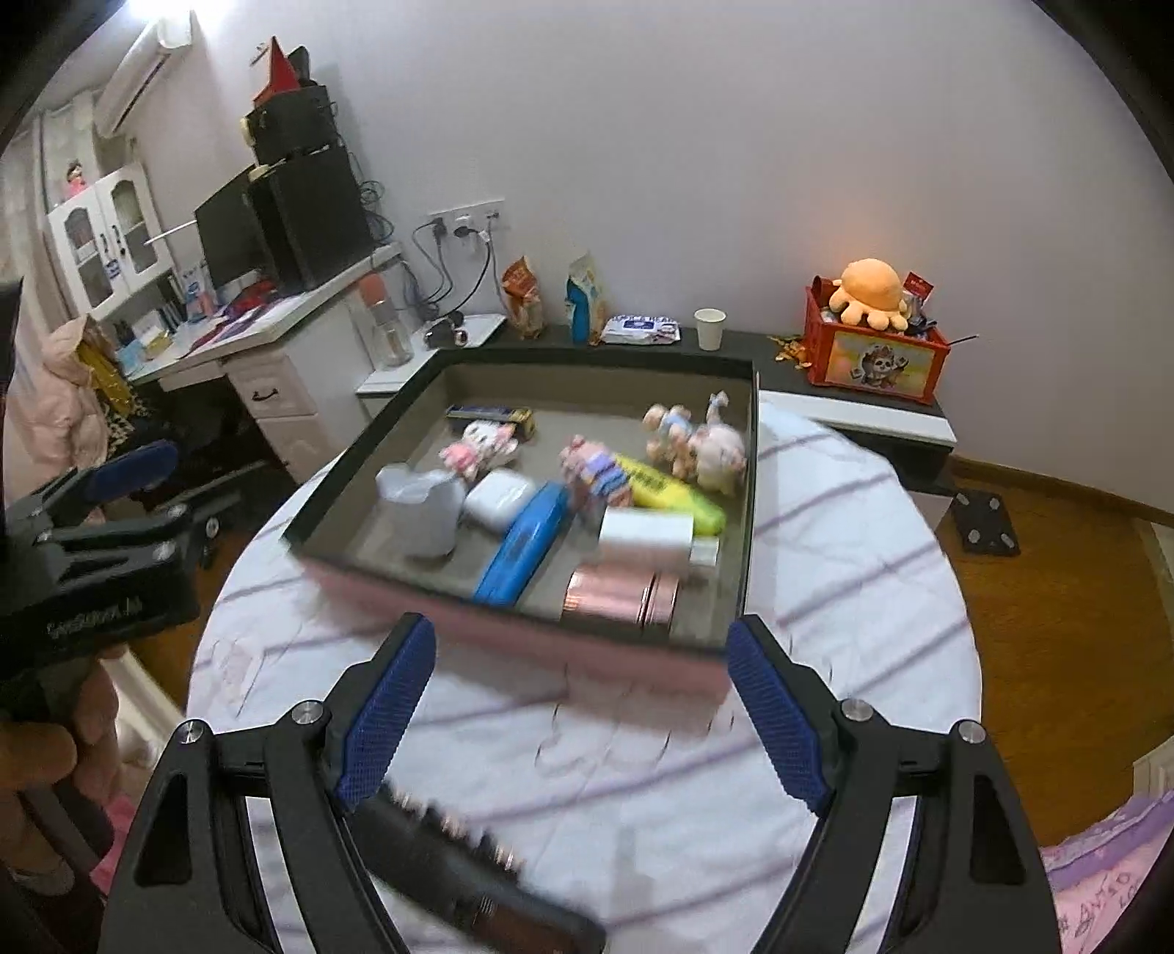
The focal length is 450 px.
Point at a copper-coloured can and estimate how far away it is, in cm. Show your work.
Location: (637, 597)
Edges: (568, 583), (673, 608)
Apparent size = sqrt((673 - 568)^2 + (608 - 583)^2) = 108 px
Real size ≈ 5.1 cm
Depth = focal length * real size / apparent size = 450 * 5.1 / 108 = 21.2 cm
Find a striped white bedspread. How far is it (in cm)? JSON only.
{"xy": [646, 809], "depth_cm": 17.6}
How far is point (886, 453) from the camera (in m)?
0.814
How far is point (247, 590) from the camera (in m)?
0.297
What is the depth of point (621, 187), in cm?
89.5
